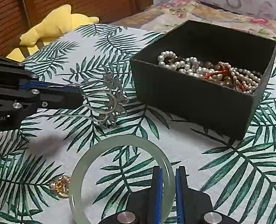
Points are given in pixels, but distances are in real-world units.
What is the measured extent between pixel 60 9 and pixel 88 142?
2.188ft

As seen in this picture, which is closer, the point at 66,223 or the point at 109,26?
the point at 66,223

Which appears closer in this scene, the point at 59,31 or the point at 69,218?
the point at 69,218

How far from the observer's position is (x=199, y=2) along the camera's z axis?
4.446ft

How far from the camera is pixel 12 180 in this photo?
0.202 metres

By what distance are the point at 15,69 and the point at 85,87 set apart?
4.66 inches

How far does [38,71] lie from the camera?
1.192ft

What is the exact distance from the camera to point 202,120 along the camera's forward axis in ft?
0.706

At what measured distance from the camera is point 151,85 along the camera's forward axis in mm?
228

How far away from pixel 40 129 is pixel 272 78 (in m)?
0.307

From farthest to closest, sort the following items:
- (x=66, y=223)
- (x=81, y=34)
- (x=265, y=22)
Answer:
(x=265, y=22) > (x=81, y=34) > (x=66, y=223)

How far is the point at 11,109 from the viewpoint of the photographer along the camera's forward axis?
0.465 feet

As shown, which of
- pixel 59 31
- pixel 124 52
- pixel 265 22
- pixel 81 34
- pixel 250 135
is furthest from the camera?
pixel 265 22

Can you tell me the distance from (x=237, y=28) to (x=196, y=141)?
1.135 meters

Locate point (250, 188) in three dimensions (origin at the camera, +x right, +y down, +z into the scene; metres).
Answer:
(0.092, 0.064, 0.162)

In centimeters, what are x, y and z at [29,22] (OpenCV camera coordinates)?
(-50.5, -40.2, 88.2)

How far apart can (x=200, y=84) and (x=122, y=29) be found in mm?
305

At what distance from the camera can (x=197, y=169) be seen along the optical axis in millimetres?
185

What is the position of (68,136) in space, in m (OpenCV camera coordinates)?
(-0.077, 0.027, 0.238)

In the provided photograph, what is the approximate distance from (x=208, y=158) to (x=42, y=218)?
0.159 m

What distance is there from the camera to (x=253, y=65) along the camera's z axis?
10.16 inches

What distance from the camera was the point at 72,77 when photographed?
0.325 m

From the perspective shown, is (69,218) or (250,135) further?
(250,135)
